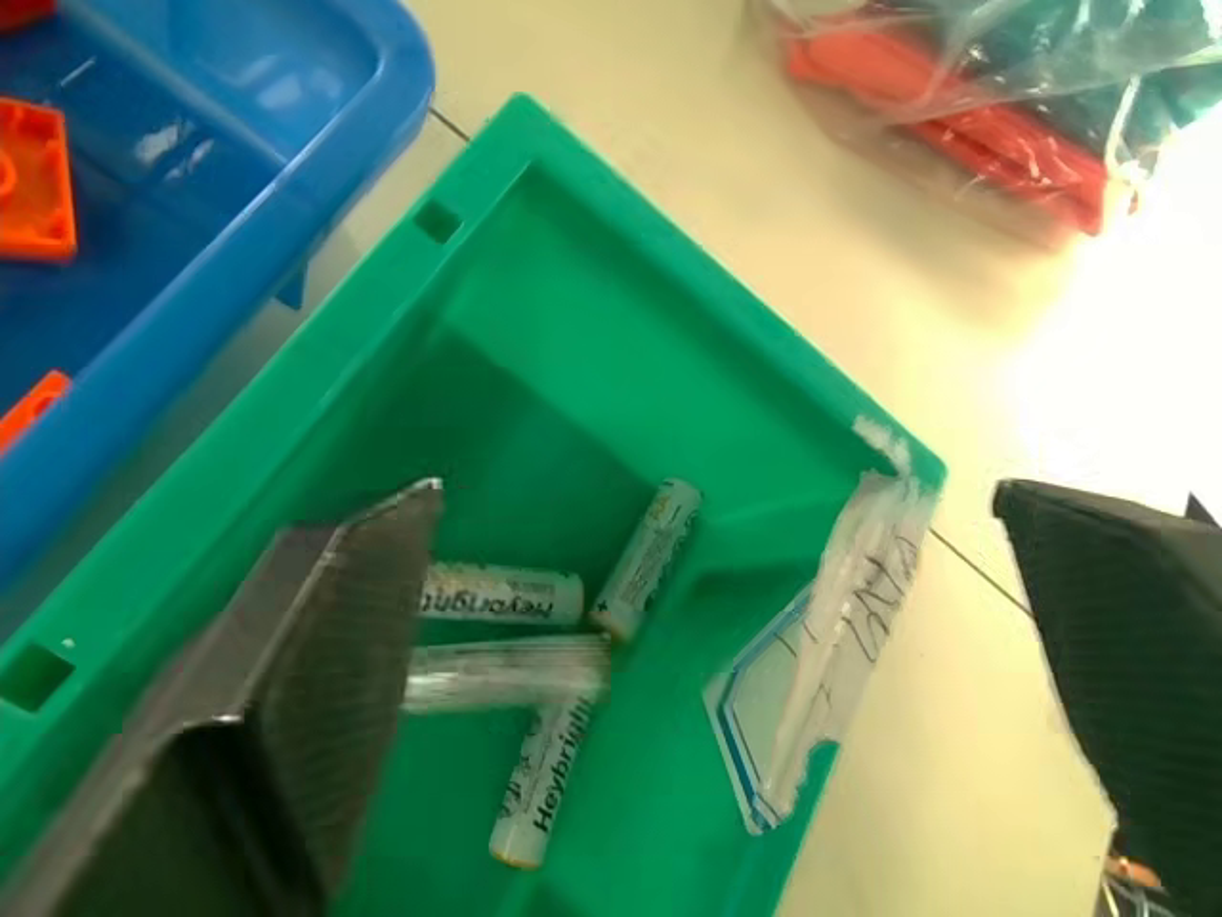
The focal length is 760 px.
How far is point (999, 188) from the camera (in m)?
0.353
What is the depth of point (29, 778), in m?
0.094
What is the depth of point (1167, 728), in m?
0.069
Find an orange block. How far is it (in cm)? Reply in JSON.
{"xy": [35, 180], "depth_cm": 17.0}
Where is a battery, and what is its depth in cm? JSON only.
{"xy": [617, 612], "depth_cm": 21.2}
